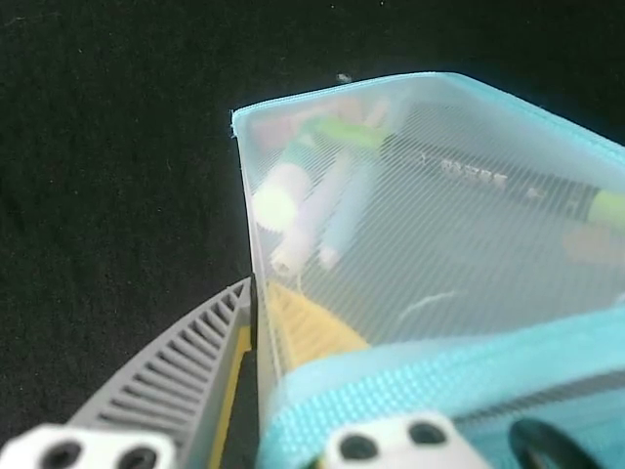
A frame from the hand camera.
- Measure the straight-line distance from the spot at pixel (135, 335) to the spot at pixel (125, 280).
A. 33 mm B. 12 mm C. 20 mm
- A. 33 mm
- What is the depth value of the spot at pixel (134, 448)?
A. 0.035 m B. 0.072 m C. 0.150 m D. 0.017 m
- B. 0.072 m
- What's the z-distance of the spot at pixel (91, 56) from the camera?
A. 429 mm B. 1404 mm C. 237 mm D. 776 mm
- C. 237 mm
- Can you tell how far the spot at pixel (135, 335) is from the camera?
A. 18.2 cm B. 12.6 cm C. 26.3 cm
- C. 26.3 cm
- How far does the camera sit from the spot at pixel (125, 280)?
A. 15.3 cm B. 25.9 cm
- B. 25.9 cm
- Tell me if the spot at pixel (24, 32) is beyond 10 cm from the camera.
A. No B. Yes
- B. Yes
